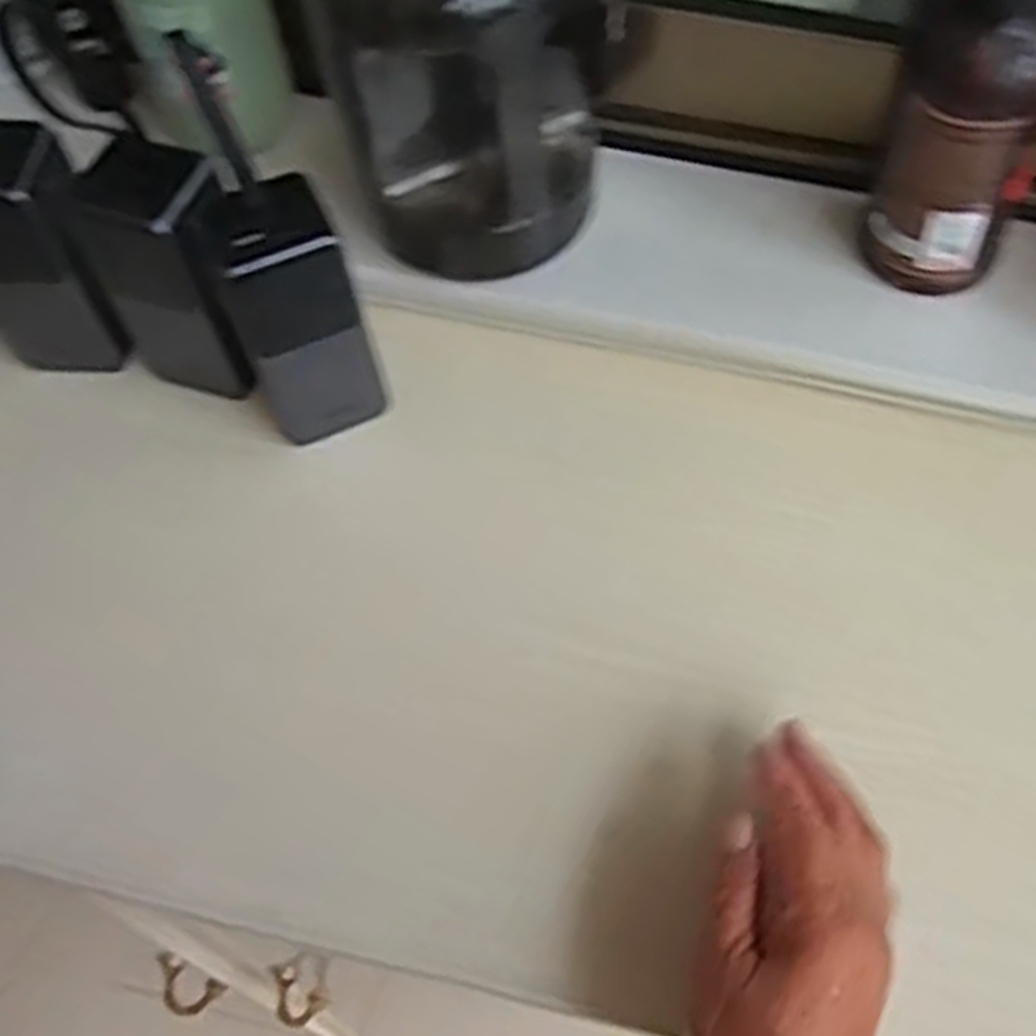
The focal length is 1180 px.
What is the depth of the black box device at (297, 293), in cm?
54.4
